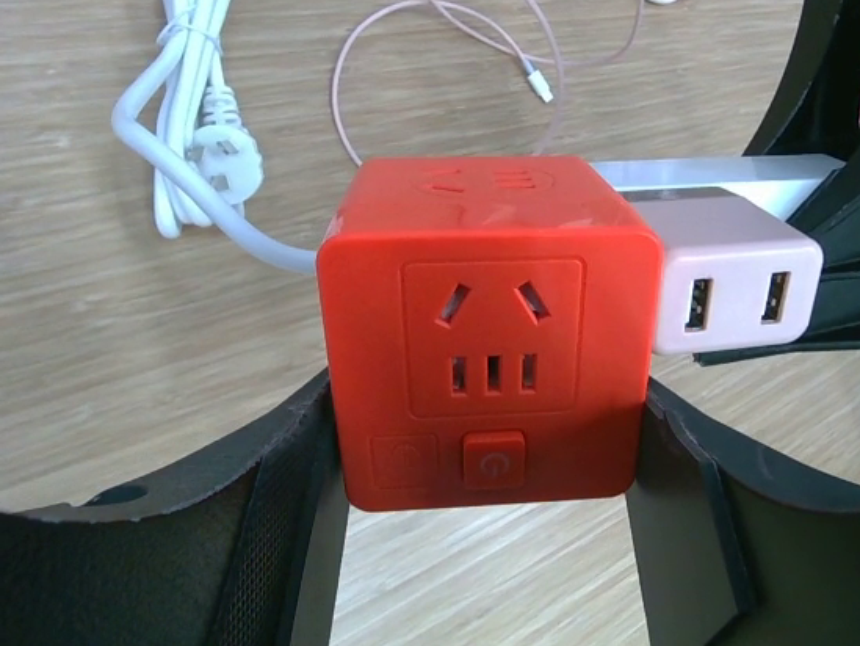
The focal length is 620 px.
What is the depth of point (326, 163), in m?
0.326
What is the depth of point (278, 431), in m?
0.099
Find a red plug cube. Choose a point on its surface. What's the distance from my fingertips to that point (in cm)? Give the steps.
Where the fingertips would meet: at (489, 380), depth ≈ 14.9 cm
Red plug cube: at (489, 284), depth ≈ 10.3 cm
Ahead = object depth - fingertip depth = 10.3 - 14.9 = -4.6 cm
Right of the fingertips ≈ 0.1 cm
Down from the fingertips ≈ -2.2 cm
Straight-line distance = sqrt(ahead^2 + right^2 + down^2) = sqrt((-4.6)^2 + 0.1^2 + (-2.2)^2) = 5.1 cm
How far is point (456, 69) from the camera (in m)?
0.374
